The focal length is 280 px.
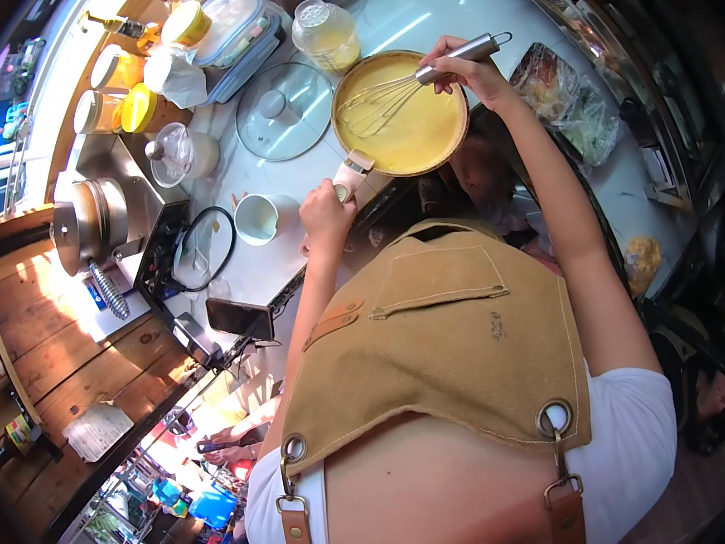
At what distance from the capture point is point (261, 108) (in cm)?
41.3

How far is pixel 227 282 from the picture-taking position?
55.4 cm

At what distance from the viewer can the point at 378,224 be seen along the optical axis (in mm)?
1264

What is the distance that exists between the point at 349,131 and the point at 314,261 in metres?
0.215

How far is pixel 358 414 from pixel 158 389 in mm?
565

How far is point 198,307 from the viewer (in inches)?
23.08

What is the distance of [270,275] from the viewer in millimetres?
522

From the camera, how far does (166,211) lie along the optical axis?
43.9 centimetres

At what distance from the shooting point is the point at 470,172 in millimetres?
767

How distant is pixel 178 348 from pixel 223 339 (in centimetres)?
13.7

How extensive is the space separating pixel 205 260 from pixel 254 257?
0.135 m

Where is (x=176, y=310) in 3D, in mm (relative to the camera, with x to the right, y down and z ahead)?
(-478, 100, 600)

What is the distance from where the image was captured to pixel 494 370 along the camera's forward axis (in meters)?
0.150

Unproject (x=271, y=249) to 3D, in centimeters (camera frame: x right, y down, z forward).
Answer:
(-17.2, -4.3, 50.7)

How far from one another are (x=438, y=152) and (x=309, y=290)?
29.3 cm

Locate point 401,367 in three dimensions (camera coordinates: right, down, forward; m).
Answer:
(0.026, 0.064, 0.177)

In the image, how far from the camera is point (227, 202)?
1.637 feet
